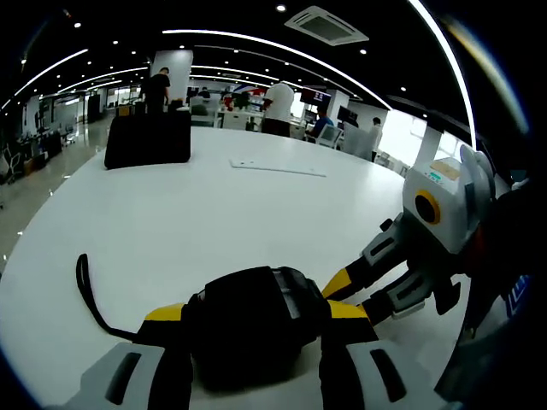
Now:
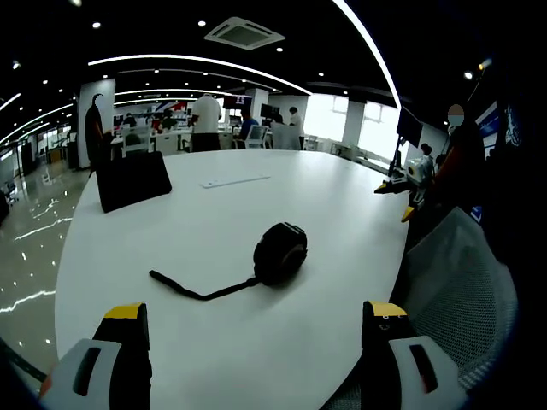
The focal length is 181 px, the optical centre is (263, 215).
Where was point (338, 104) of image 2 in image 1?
[416, 127]
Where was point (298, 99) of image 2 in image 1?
[378, 111]
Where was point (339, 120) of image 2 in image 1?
[415, 143]
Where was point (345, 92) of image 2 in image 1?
[425, 115]
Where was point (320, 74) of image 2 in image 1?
[403, 89]
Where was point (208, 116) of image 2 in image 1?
[281, 104]
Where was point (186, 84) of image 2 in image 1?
[267, 70]
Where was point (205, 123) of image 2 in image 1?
[277, 110]
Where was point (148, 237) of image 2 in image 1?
[121, 208]
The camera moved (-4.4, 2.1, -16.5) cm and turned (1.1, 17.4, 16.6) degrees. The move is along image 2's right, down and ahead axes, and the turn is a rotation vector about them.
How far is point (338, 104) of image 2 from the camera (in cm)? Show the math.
In image 1: (416, 127)
Lens distortion: too large to triangulate
Depth ≈ 486.4 cm
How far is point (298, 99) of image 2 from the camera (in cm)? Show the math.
In image 1: (378, 111)
Lens distortion: too large to triangulate
Depth ≈ 588.0 cm
